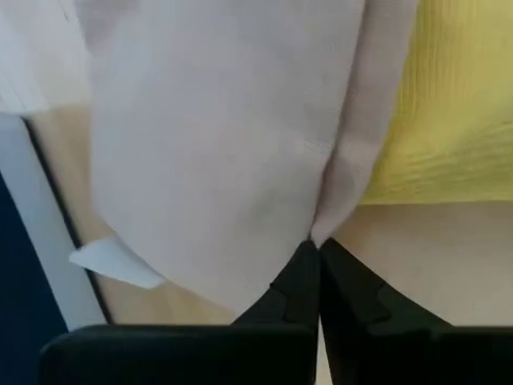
lateral/vertical alignment correction for the pale towel near (x=222, y=160)
Roughly is fine.
Slide 0.04 m left and 0.02 m up.
How far ahead of your fingertips is the pale towel near (x=222, y=160), counting only the way the gripper faces? Roughly is fine.
0.04 m from the fingertips.
